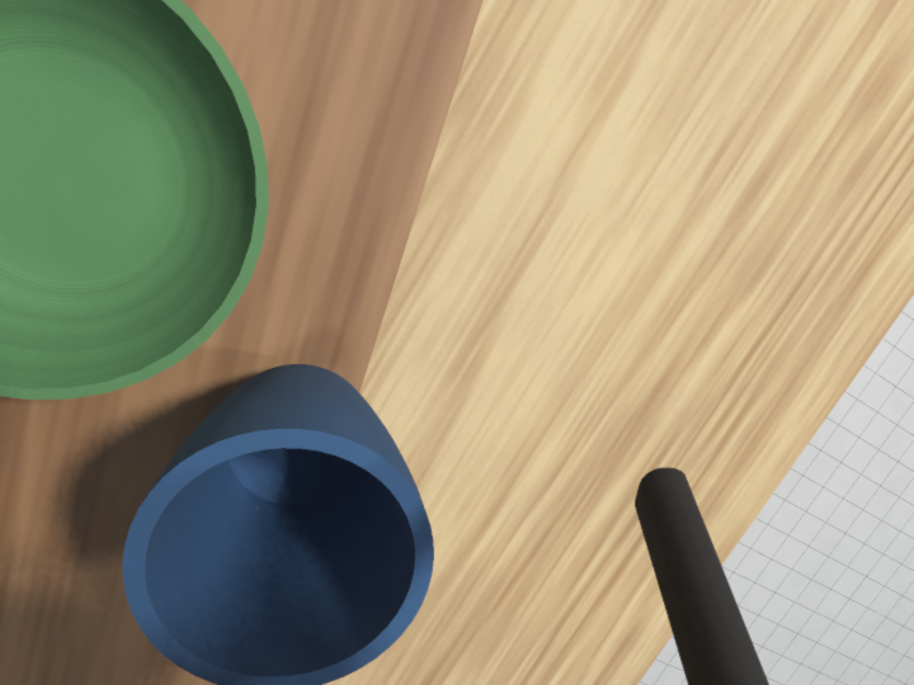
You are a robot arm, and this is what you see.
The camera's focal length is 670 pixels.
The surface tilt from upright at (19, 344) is 38°.
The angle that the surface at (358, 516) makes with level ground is 81°.
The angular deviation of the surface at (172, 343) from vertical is 27°.
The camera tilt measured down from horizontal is 71°.
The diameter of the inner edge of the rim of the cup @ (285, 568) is 58mm.
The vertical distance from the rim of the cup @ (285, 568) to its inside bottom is 65mm.
